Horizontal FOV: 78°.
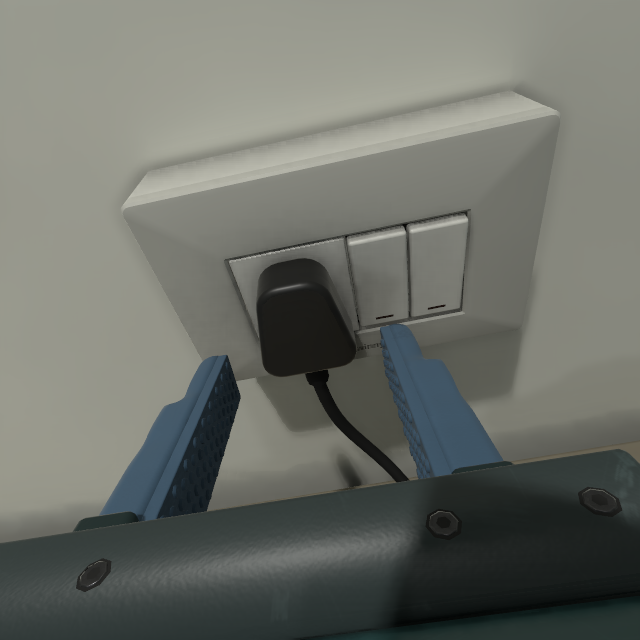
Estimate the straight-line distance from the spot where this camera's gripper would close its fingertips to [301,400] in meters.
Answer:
0.116

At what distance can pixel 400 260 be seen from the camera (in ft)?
0.491

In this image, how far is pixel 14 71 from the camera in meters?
0.138

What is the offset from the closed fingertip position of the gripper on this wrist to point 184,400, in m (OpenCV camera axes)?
(-0.037, 0.008, -0.030)

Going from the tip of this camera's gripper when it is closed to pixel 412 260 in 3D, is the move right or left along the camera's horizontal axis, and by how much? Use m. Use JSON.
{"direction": "right", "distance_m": 0.040}

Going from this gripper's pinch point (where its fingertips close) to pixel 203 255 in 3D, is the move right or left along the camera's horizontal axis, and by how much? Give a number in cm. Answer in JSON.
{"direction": "left", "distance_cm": 3.8}

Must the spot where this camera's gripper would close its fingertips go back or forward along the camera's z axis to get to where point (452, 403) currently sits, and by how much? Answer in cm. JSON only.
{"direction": "back", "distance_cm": 5.5}

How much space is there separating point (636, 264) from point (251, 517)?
23.9cm

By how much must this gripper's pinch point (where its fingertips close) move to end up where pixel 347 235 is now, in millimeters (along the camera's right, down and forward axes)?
(15, -47, -7)

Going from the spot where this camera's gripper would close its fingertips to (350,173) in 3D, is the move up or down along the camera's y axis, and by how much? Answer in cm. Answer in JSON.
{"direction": "up", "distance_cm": 6.5}

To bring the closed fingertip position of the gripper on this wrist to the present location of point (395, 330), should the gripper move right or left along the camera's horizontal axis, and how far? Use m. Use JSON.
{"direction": "right", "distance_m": 0.031}

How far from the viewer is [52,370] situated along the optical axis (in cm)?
22.9

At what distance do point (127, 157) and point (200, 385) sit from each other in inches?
3.87

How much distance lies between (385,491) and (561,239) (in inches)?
7.35

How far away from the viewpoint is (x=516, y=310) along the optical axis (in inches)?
6.87

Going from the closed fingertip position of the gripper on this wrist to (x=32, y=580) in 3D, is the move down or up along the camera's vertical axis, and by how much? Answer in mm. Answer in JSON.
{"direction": "down", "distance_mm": 22}

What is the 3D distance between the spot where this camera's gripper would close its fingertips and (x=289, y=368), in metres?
0.009

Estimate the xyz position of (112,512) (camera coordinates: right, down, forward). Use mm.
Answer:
(-44, 41, 85)

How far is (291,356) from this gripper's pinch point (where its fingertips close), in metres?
0.007

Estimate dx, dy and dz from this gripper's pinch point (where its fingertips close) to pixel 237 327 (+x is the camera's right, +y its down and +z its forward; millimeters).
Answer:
(-30, -13, 16)
